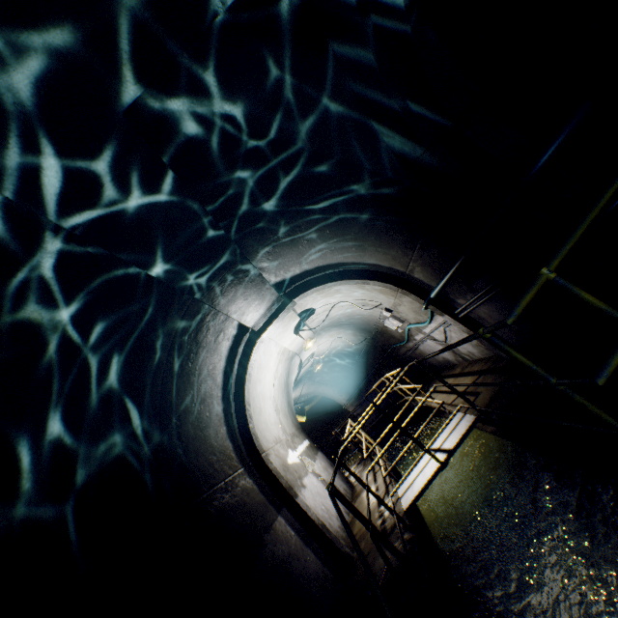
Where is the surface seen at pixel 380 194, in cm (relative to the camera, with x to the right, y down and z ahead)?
(84, -134, 361)

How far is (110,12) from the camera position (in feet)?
5.24

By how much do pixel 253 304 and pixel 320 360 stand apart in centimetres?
905

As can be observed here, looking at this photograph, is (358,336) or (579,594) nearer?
(579,594)

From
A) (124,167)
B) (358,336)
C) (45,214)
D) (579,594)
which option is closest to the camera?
(45,214)

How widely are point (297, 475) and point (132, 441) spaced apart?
4.57 metres

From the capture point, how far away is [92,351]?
271 centimetres

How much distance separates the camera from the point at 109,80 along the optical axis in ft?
5.81

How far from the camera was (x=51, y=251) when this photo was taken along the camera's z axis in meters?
2.18

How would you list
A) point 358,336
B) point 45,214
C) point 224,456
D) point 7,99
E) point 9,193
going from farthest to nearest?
point 358,336 → point 224,456 → point 45,214 → point 9,193 → point 7,99

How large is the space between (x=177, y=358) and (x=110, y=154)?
8.45 ft

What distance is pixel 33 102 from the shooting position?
1586 mm

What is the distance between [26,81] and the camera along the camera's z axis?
1521 millimetres

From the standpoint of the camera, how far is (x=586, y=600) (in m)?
2.70

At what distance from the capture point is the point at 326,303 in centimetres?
808

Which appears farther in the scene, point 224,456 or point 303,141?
point 224,456

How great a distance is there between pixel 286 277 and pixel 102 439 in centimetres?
358

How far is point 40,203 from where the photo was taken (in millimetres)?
1886

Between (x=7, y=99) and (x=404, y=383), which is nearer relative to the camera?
(x=7, y=99)

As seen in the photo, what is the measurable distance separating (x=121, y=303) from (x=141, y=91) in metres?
1.79

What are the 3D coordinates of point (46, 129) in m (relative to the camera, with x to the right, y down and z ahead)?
(-1.44, -0.98, 1.69)

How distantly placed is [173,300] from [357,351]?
1047 cm

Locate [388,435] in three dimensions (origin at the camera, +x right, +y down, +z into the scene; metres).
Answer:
(3.40, 5.38, 13.20)
